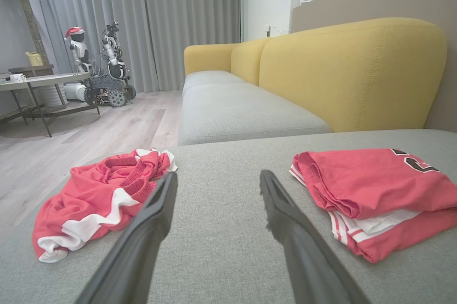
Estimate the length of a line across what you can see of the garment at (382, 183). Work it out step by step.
Real size ≈ 15.0 cm
Edges: (368, 149), (410, 246)
Size in the image = √((410 − 368)² + (246 − 149)²) = 106 px
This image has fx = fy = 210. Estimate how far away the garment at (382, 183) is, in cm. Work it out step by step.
Distance from the camera = focal length × real size ÷ size in the image = 210 × 15.0 ÷ 106 = 29.7 cm
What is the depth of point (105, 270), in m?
0.057
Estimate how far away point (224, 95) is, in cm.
113.3
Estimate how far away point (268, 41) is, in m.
1.557
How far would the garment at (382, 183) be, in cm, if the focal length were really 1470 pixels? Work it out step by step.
Distance from the camera = focal length × real size ÷ size in the image = 1470 × 15.0 ÷ 106 = 208.0 cm
